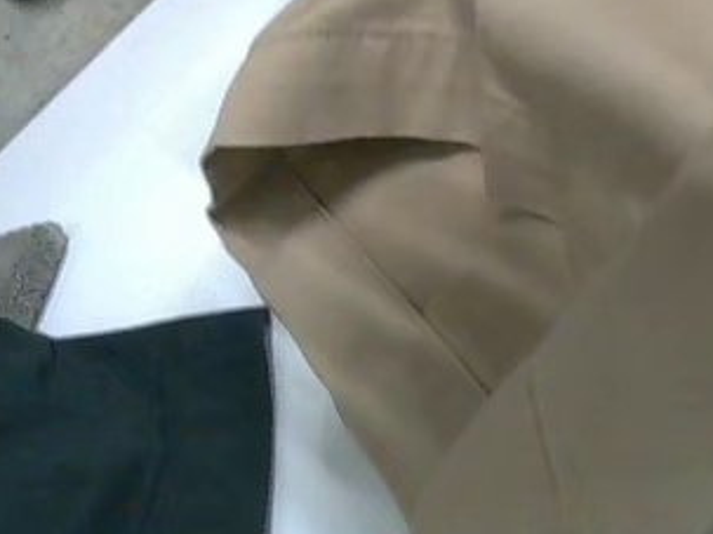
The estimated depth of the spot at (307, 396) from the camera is 10.3 inches.
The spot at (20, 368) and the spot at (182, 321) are 2.1 inches apart.
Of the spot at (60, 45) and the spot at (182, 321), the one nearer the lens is the spot at (182, 321).
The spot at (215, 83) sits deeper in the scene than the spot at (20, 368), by 6.5 inches.
